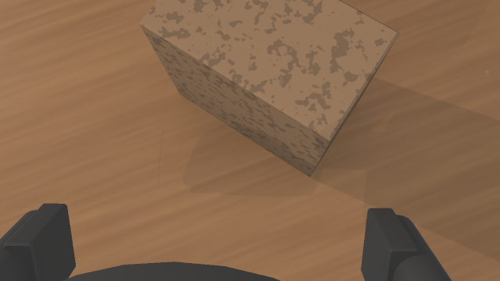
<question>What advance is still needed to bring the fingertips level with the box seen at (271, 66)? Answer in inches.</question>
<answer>Roughly 0.4 in.</answer>
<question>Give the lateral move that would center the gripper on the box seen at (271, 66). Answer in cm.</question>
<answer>About 1.6 cm right.</answer>
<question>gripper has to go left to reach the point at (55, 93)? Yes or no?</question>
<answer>yes</answer>
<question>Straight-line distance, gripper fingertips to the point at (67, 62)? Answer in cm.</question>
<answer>Approximately 11.8 cm.</answer>
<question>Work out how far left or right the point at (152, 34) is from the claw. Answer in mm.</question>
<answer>Best guess: 20 mm left.</answer>
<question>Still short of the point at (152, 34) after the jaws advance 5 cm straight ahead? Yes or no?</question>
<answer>no</answer>
